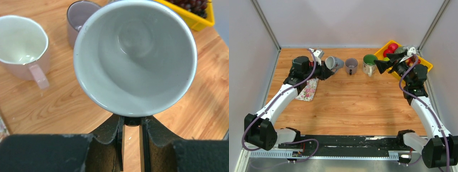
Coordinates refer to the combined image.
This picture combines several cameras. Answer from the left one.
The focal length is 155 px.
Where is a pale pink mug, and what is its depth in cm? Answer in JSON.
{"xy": [15, 46], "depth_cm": 26.9}
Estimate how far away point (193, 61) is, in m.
0.086
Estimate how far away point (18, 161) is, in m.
0.031
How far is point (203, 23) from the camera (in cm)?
53.7
